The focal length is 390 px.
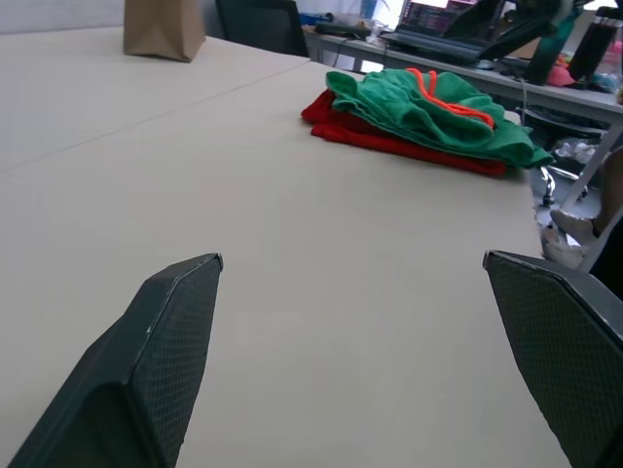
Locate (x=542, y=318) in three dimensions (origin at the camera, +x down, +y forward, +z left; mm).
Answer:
(17, 76, -46)

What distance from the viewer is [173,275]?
0.251ft

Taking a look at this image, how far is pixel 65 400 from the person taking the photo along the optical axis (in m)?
0.054

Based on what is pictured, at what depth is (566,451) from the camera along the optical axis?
69mm

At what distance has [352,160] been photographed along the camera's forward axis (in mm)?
381

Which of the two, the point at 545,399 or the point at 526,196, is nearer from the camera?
the point at 545,399

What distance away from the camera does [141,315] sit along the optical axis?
0.065 metres

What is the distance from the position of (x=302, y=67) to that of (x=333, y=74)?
0.288 meters

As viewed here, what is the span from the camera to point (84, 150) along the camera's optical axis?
0.309 m

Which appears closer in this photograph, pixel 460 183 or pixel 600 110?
pixel 460 183

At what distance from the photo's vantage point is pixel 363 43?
4.291 feet

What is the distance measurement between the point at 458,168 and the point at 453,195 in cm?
6.9

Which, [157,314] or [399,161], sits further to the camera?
[399,161]

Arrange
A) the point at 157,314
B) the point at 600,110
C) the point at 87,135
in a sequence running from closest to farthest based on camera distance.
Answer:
1. the point at 157,314
2. the point at 87,135
3. the point at 600,110

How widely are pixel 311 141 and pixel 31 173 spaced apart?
0.807ft

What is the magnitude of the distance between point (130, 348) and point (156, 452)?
0.017m

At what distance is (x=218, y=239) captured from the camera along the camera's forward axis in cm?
24.0

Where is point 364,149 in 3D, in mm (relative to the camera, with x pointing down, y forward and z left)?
(-89, 412, -57)

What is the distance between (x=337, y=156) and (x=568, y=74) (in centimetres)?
121.2

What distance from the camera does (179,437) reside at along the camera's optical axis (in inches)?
2.70

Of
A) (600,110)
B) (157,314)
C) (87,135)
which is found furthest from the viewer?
(600,110)

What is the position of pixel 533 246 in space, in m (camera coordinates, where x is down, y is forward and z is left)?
(0.011, 0.308, -0.180)

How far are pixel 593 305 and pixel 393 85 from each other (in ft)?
1.472
